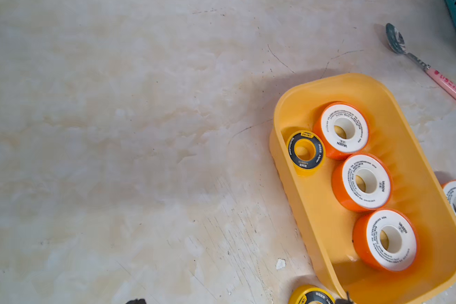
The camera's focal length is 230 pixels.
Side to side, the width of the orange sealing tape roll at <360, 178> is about 7.3 centimeters.
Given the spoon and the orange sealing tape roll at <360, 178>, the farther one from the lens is the spoon.
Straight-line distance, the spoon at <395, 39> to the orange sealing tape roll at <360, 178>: 24.5 centimeters.
